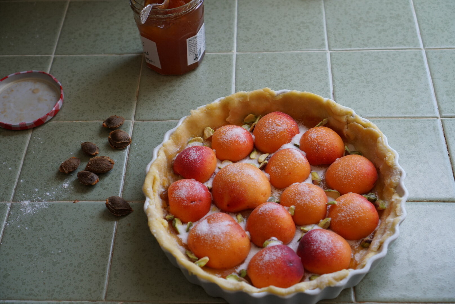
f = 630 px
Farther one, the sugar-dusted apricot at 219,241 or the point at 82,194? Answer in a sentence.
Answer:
Comparing how far the sugar-dusted apricot at 219,241 and the point at 82,194 are from the camera, the farther is the point at 82,194.
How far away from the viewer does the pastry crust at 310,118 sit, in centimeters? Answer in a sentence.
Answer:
The pastry crust at 310,118 appears at a camera distance of 61.7 centimeters.
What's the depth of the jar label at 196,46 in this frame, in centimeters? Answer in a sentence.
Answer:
The camera is separated from the jar label at 196,46 by 68.4 centimeters.
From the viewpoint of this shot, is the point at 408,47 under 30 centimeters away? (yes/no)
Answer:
No.
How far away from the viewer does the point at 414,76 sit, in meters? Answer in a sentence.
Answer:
In this image, the depth of the point at 414,76 is roughly 0.697 meters.
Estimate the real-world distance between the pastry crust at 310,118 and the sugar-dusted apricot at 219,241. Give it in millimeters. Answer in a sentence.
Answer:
Measured point to point, the pastry crust at 310,118 and the sugar-dusted apricot at 219,241 are 166 millimeters apart.
